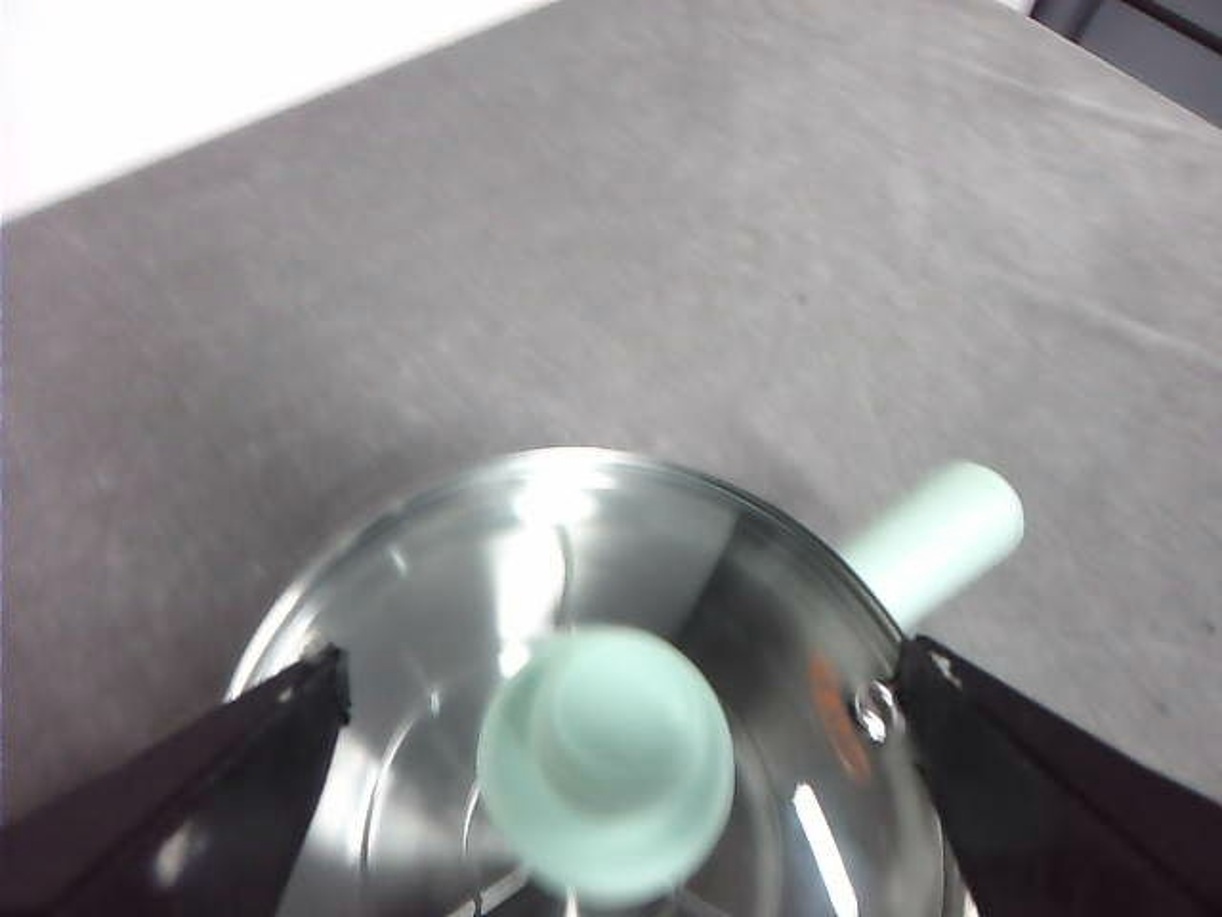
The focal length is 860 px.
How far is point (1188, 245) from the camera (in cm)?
53.9
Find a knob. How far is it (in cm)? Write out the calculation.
Pixel: (606, 767)
Edge pixels: (505, 682), (711, 850)
Apparent size = sqrt((711 - 505)^2 + (850 - 682)^2) = 266 px
Physical size: about 4.8 cm
Depth = focal length * physical size / apparent size = 860 * 4.8 / 266 = 15.5 cm
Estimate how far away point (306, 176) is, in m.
0.477
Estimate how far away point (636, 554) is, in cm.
22.1
